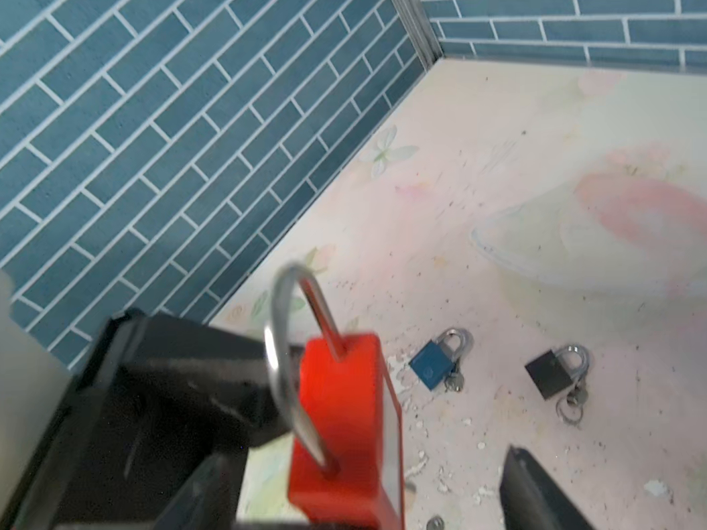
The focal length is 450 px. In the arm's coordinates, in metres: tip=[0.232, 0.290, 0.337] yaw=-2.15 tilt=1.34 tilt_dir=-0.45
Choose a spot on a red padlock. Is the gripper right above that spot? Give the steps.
Red padlock: pixel (342, 416)
Spot straight below the gripper: (362, 480)
Error right in the picture ≈ -0.004 m
Error up in the picture ≈ 0.013 m
Picture right, in the arm's axes = (cos(yaw), sin(yaw)) = (cos(-2.15), sin(-2.15)) = (-0.547, -0.837)
Picture up, in the arm's axes = (-sin(yaw), cos(yaw)) = (0.837, -0.547)
Move = error right × picture right + error up × picture up = -0.004 × (-0.547, -0.837) + 0.013 × (0.837, -0.547) = (0.013, -0.004) m
Target = tip + move = (0.232, 0.290) + (0.013, -0.004) = (0.245, 0.286) m
Distance to move = √(0.013² + (-0.004)²) = 0.014 m
Lined up (within 0.02 m)? 0.014 < 0.02, so yes
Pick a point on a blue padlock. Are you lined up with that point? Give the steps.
Blue padlock: pixel (435, 366)
Spot straight below the gripper: (362, 480)
Error right in the picture ≈ -0.080 m (as if seen from straight overhead; perspective puts the point's pixel right of the landing spot)
Error up in the picture ≈ 0.208 m
Picture right, in the arm's axes = (cos(yaw), sin(yaw)) = (cos(-2.15), sin(-2.15)) = (-0.547, -0.837)
Picture up, in the arm's axes = (-sin(yaw), cos(yaw)) = (0.837, -0.547)
Move = error right × picture right + error up × picture up = -0.080 × (-0.547, -0.837) + 0.208 × (0.837, -0.547) = (0.218, -0.047) m
Target = tip + move = (0.232, 0.290) + (0.218, -0.047) = (0.450, 0.243) m
Distance to move = √(0.218² + (-0.047)²) = 0.223 m
Lined up (within 0.02 m)? 0.223 ≥ 0.02, so no
